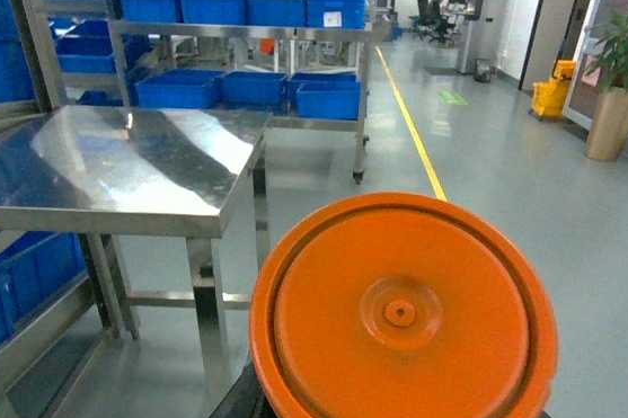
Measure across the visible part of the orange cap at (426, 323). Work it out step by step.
Real size ~ 4.6 cm
Edge pixels: (250, 323), (554, 323)
Size in pixels = 554 - 250 = 304 px
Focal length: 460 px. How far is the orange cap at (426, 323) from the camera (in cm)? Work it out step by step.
Depth = focal length * real size / size in pixels = 460 * 4.6 / 304 = 7.0 cm
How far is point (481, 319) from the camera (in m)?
0.066
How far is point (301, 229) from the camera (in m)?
0.072
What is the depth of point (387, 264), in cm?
6.8
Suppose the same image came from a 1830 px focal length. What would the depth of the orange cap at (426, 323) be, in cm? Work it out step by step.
Depth = focal length * real size / size in pixels = 1830 * 4.6 / 304 = 27.7 cm
